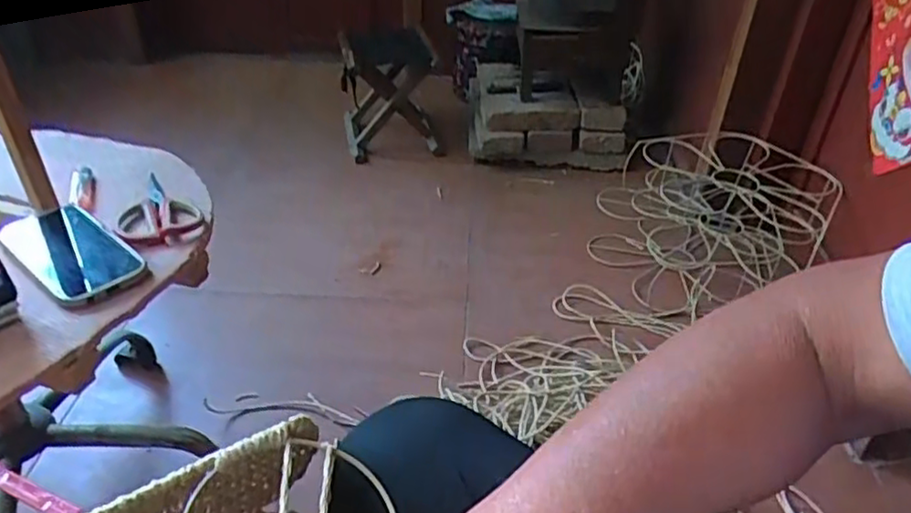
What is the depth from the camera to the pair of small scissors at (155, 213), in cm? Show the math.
Edges: (134, 203), (189, 241)
Actual span parallel to the image plane ~ 7.2 cm
Span in pixels = sqrt((189 - 134)**2 + (241 - 203)**2) = 67 px
Focal length ~ 670 px
Depth = focal length * actual span / span in pixels = 670 * 7.2 / 67 = 72.0 cm
